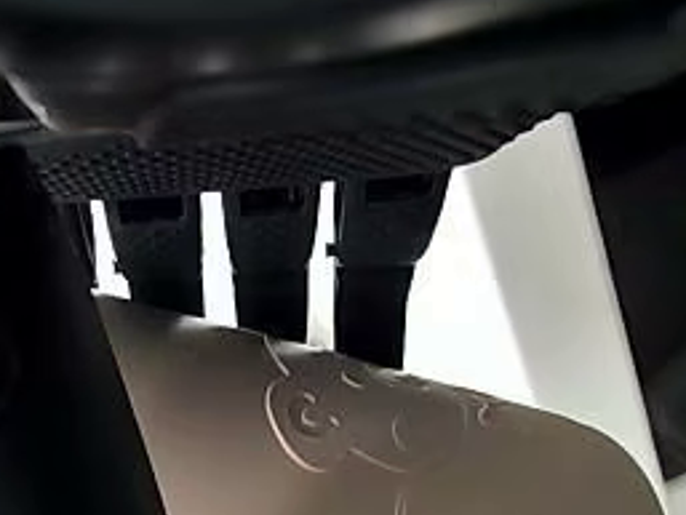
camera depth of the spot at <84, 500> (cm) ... 6
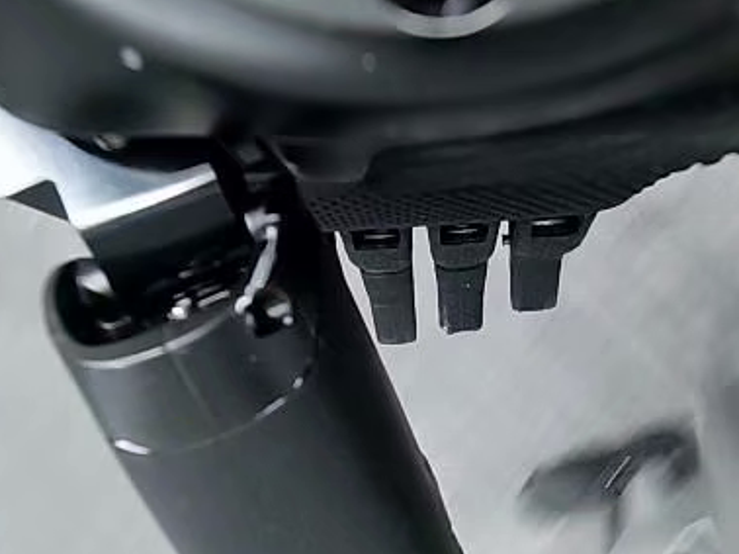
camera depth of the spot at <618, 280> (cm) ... 57
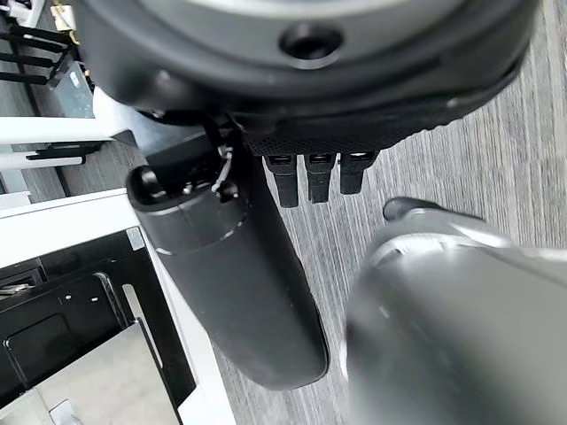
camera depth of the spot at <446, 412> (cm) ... 14
